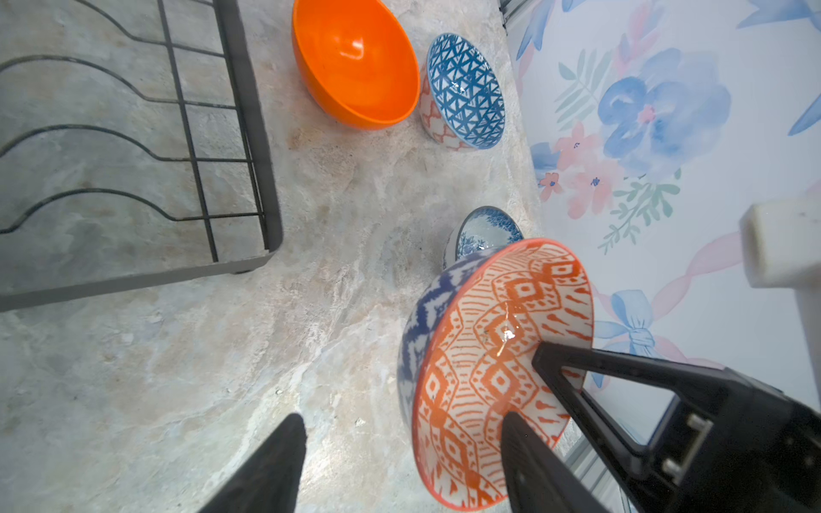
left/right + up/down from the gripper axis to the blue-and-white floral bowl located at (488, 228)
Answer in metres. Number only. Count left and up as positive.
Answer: (-0.101, -0.026)
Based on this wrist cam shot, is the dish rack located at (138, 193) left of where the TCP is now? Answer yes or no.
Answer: yes
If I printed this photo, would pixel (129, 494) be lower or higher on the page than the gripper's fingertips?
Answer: lower
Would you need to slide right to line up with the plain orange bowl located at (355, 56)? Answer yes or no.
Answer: no
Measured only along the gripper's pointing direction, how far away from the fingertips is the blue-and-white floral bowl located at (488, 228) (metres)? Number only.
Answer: 0.249
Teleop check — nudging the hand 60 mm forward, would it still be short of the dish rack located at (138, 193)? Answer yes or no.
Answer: yes
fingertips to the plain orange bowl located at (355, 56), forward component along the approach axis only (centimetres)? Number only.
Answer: 25.0
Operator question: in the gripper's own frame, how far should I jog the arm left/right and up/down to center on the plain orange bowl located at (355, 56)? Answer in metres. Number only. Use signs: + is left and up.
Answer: (0.040, 0.129)
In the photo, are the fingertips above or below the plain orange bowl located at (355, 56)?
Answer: below
